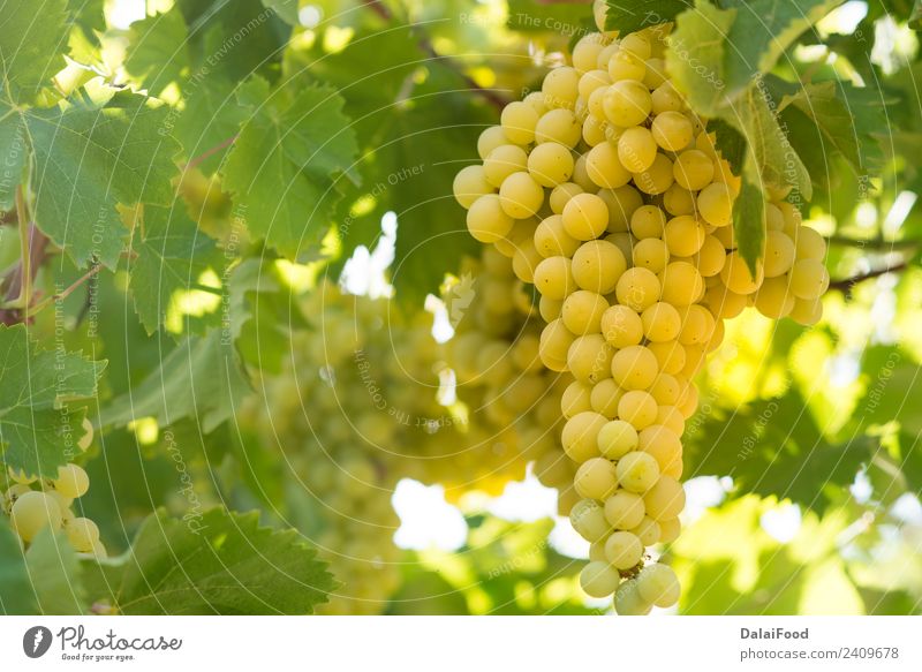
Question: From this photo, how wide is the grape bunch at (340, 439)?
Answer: 4.1 inches

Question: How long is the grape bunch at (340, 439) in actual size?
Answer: 7.7 inches

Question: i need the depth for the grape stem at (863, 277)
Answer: 32.7 inches

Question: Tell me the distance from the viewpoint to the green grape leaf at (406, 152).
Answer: 33.5 inches

